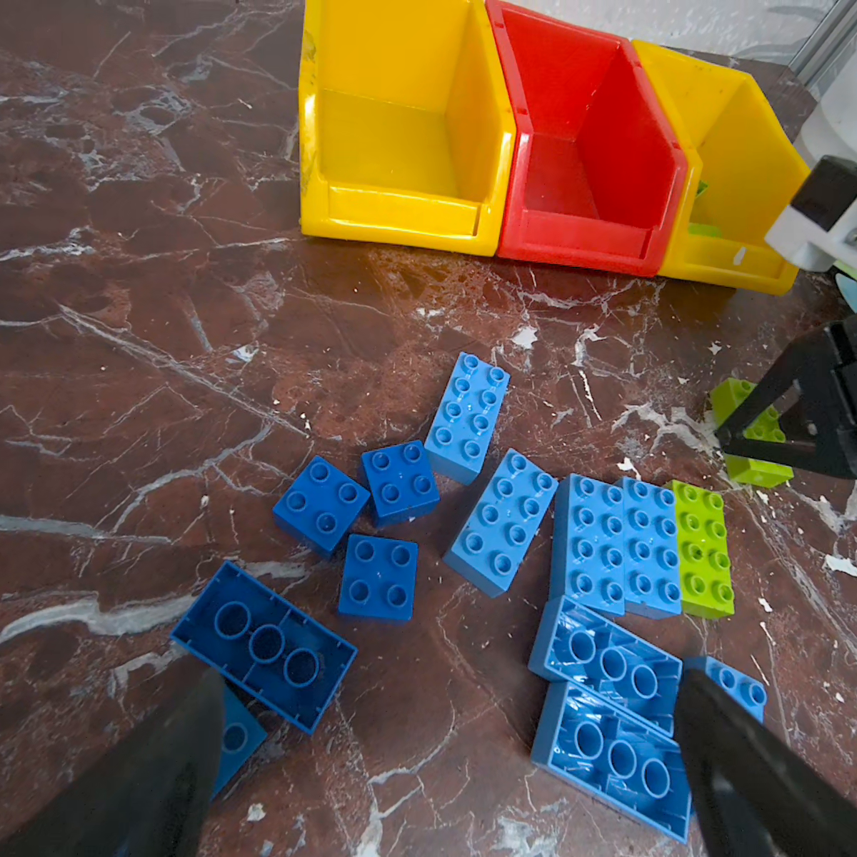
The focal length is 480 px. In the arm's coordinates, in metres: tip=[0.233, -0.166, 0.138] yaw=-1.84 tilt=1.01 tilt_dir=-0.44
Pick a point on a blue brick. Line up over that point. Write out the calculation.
Blue brick: pixel (243, 629)
Where the gripper would land: (362, 714)
Offset right in the picture ≈ -0.051 m
Offset up in the picture ≈ 0.026 m
Picture right, in the arm's axes = (cos(yaw), sin(yaw)) = (cos(-1.84), sin(-1.84)) = (-0.266, -0.964)
Picture up, in the arm's axes = (-sin(yaw), cos(yaw)) = (0.964, -0.266)
Move = offset right × picture right + offset up × picture up = -0.051 × (-0.266, -0.964) + 0.026 × (0.964, -0.266) = (0.039, 0.042) m
Goal = tip + move = (0.233, -0.166) + (0.039, 0.042) = (0.272, -0.124) m
Distance to move = √(0.039² + 0.042²) = 0.057 m
Already lined up (within 0.02 m)? 0.057 ≥ 0.02, so no
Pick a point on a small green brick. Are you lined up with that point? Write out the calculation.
Small green brick: pixel (743, 471)
Where the gripper would land: (362, 714)
Offset right in the picture ≈ 0.230 m
Offset up in the picture ≈ 0.125 m
Picture right, in the arm's axes = (cos(yaw), sin(yaw)) = (cos(-1.84), sin(-1.84)) = (-0.266, -0.964)
Picture up, in the arm's axes = (-sin(yaw), cos(yaw)) = (0.964, -0.266)
Move = offset right × picture right + offset up × picture up = 0.230 × (-0.266, -0.964) + 0.125 × (0.964, -0.266) = (0.059, -0.255) m
Goal = tip + move = (0.233, -0.166) + (0.059, -0.255) = (0.292, -0.421) m
Distance to move = √(0.059² + (-0.255)²) = 0.262 m
Lined up (within 0.02 m)? 0.262 ≥ 0.02, so no
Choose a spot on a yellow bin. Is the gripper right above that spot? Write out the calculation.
Yellow bin: pixel (409, 129)
Where the gripper would land: (362, 714)
Offset right in the picture ≈ 0.005 m
Offset up in the picture ≈ 0.376 m
Picture right, in the arm's axes = (cos(yaw), sin(yaw)) = (cos(-1.84), sin(-1.84)) = (-0.266, -0.964)
Picture up, in the arm's axes = (-sin(yaw), cos(yaw)) = (0.964, -0.266)
Move = offset right × picture right + offset up × picture up = 0.005 × (-0.266, -0.964) + 0.376 × (0.964, -0.266) = (0.361, -0.105) m
Goal = tip + move = (0.233, -0.166) + (0.361, -0.105) = (0.594, -0.271) m
Distance to move = √(0.361² + (-0.105)²) = 0.376 m
Lined up (within 0.02 m)? 0.376 ≥ 0.02, so no
